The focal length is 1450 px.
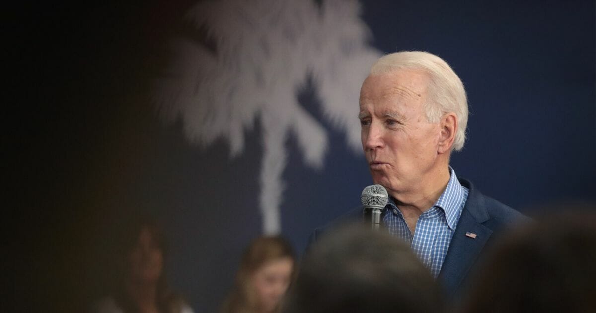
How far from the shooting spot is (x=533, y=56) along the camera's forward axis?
785 centimetres

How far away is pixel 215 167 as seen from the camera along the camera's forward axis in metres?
8.06

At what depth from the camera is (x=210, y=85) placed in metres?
8.16

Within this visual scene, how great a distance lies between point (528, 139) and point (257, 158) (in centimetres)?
150

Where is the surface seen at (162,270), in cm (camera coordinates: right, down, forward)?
(-73, 61, 777)

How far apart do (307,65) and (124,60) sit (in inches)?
40.8

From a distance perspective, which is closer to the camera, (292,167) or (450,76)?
(450,76)

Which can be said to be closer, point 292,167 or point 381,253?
point 381,253

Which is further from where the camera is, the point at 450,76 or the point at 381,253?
the point at 450,76

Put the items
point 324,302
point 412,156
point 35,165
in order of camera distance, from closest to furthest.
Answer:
point 324,302 → point 412,156 → point 35,165

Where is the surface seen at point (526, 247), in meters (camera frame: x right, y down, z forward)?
(0.24, 0.09, 1.51)

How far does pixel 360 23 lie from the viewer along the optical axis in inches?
324

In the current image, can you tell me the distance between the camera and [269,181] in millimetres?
8070

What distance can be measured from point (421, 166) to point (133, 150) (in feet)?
9.73

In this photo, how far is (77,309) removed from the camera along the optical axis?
7.57 meters

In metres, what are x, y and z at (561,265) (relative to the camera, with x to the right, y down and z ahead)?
(0.27, 0.11, 1.47)

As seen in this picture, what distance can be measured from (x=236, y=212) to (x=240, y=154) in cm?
34

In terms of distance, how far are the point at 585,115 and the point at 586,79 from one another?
7.6 inches

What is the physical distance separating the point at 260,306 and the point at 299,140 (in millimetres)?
1009

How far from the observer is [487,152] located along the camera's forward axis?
7.91 meters

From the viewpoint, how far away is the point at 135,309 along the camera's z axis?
7.62 meters

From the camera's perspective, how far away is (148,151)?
7973mm

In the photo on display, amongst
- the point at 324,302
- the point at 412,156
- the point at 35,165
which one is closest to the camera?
the point at 324,302
